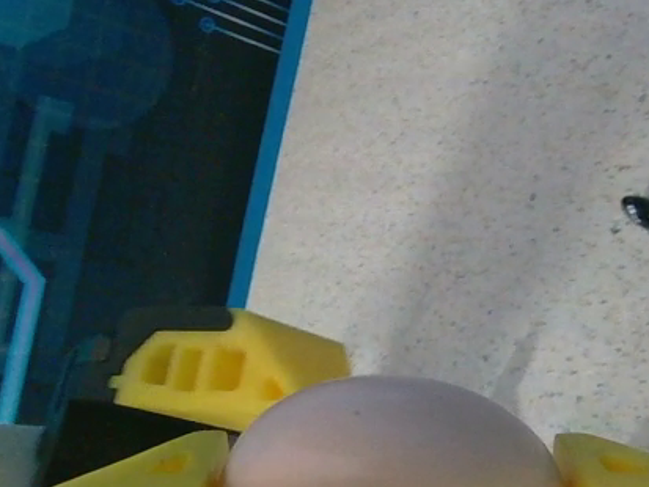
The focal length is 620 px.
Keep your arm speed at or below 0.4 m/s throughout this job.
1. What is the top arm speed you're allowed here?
0.4 m/s
2. Estimate the real-world distance between the point located at x=392, y=483 and the spot at pixel x=153, y=373. Use inches.
~4.0 in
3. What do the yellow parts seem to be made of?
Molded or printed plastic
4. Of the point located at x=392, y=483 and the spot at pixel x=291, y=178, which sits deeper in the scene?
the spot at pixel x=291, y=178
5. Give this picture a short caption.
Pale rounded object between yellow fingers
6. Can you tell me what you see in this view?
I see a smooth, pale, rounded object at the bottom between yellow gripper parts, above a speckled light surface with a dark blue patterned mat on the left and a small shiny black item at the right edge.
7. What is the distance between the spot at pixel x=291, y=178 and the spot at pixel x=170, y=349, measured point to point (inches)?
~20.8 in
8. Depth of the spot at pixel x=153, y=373 from the viewer (inches)?
~6.2 in
